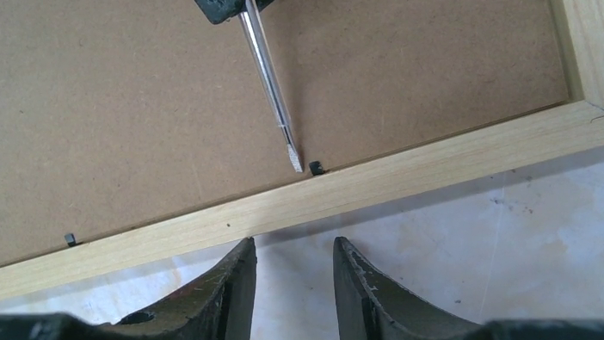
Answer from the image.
Right or left: which way to slide the gripper toward the thin screwdriver?
left

